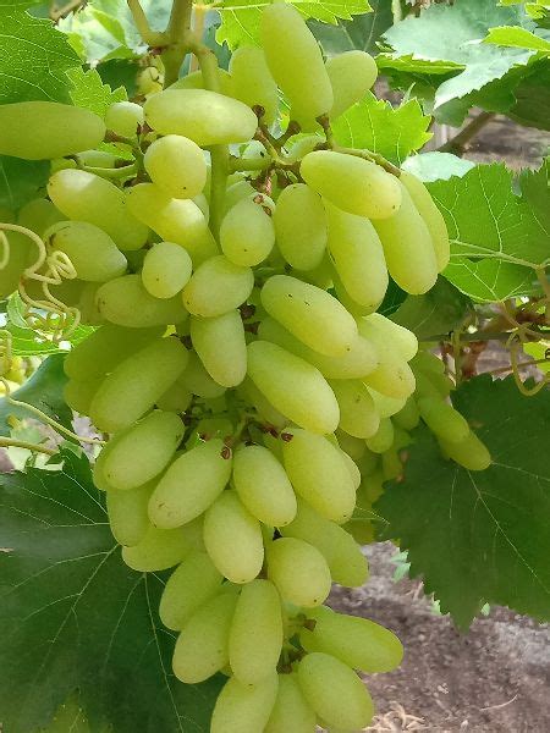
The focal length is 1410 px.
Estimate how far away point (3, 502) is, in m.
0.500
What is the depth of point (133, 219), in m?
0.380
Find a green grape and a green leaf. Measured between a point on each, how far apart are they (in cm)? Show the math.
Green grape: pixel (201, 116), depth ~ 36.2 cm
Green leaf: pixel (383, 127), depth ~ 50.7 cm
Difference in the image plane ~ 6.2 cm
Depth difference = 50.7 - 36.2 = 14.5 cm
Straight-line distance = sqrt(difference in the image plane**2 + depth difference**2) = sqrt(6.2**2 + 14.5**2) = 15.8 cm
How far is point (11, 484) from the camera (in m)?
0.503
